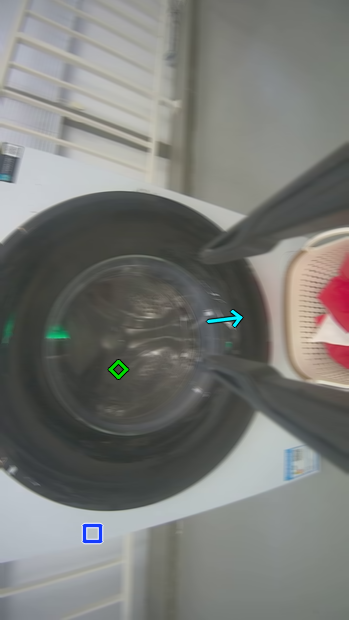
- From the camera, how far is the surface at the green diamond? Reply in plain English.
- Approximately 41.4cm.
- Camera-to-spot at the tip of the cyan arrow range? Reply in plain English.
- I'd estimate 43.6cm.
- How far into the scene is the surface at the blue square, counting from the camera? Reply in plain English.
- Approximately 32.3cm.
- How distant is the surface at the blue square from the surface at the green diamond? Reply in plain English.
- Roughly 23.9cm.
